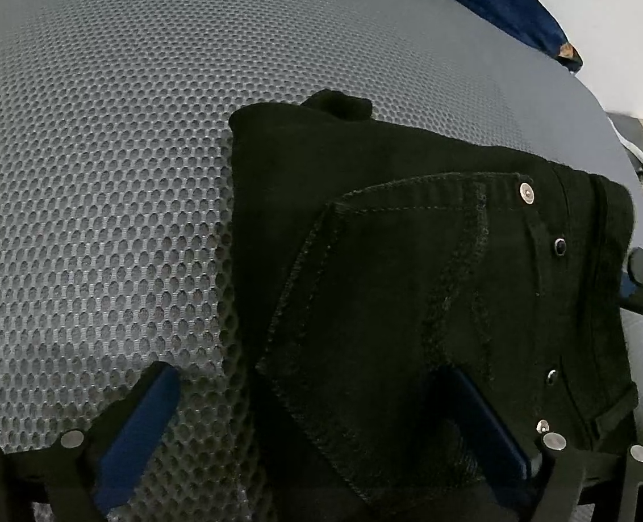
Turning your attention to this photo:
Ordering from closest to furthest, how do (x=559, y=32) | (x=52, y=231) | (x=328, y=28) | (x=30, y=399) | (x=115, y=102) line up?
(x=30, y=399)
(x=52, y=231)
(x=115, y=102)
(x=328, y=28)
(x=559, y=32)

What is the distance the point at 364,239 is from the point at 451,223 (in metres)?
0.033

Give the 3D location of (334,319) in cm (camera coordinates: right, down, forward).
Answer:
(0.4, 1.7, 10.2)

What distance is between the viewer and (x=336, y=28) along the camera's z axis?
0.207 m

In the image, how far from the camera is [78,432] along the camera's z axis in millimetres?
60

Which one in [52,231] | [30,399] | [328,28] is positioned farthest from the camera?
[328,28]

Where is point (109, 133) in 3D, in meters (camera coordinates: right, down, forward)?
(-0.090, -0.055, 0.123)

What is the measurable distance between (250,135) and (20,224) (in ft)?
0.321

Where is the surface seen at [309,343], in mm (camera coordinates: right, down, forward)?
(-3, 24, 101)

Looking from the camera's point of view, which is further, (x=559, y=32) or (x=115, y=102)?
(x=559, y=32)

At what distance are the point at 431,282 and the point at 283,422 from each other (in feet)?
0.209

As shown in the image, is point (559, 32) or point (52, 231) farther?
point (559, 32)

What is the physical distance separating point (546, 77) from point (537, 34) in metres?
0.100

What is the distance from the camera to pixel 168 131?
0.438 feet

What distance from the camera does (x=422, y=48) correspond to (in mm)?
243

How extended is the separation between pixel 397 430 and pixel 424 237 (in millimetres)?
62

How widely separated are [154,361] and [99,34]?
0.183 metres

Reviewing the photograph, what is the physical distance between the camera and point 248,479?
100 mm

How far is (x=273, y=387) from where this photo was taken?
0.097 meters

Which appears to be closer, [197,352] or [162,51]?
[197,352]

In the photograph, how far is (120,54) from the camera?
0.138 m

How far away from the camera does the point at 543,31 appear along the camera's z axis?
38.9cm

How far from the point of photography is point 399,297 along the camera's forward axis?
106mm
